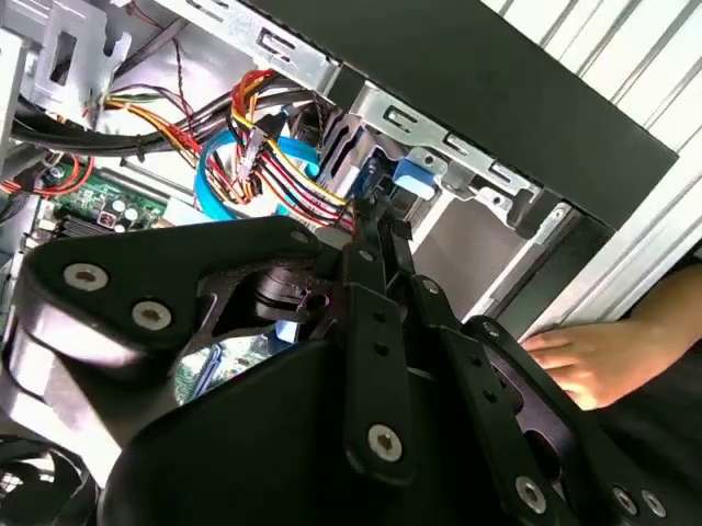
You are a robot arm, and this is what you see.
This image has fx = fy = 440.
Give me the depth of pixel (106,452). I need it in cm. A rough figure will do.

6 cm

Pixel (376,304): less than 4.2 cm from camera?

No

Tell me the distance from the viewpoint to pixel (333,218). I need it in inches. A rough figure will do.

6 in

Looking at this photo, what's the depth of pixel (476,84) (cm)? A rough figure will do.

15 cm

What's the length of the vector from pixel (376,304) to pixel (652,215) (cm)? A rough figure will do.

41 cm

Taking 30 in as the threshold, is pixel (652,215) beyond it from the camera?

No

